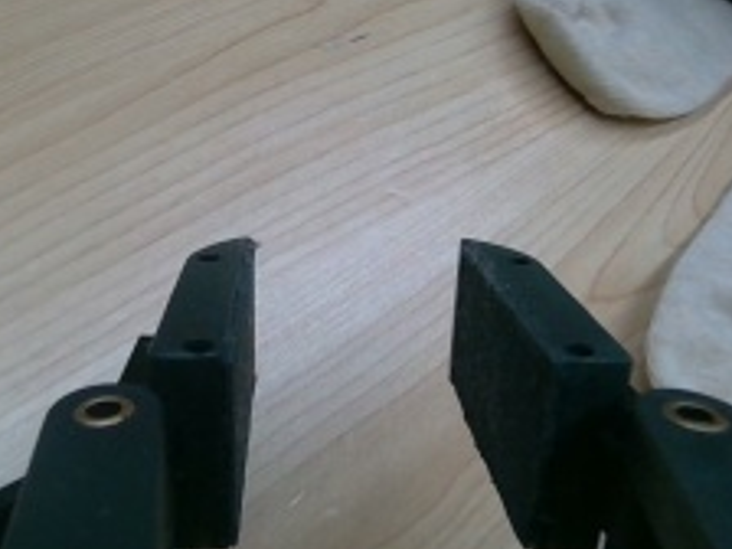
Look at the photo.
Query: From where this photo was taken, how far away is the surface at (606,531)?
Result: 78 millimetres
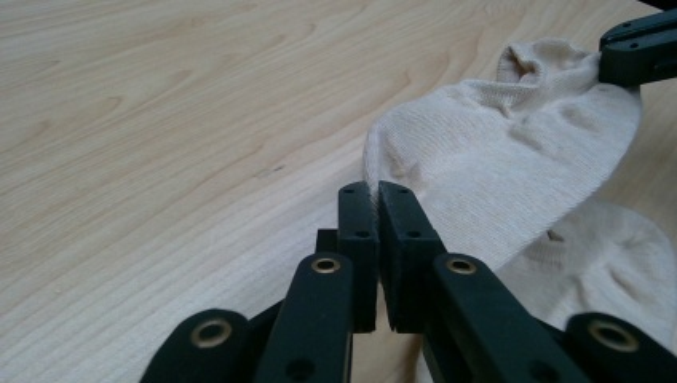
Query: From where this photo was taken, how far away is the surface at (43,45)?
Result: 258 millimetres
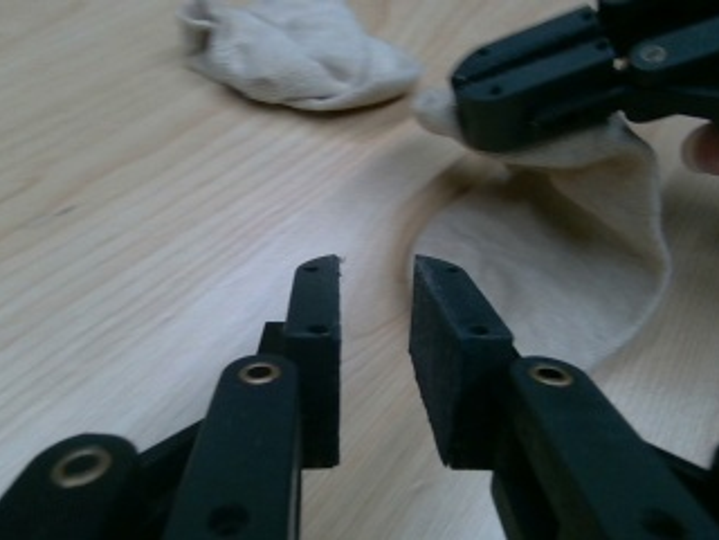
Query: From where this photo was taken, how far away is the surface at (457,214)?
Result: 195 millimetres
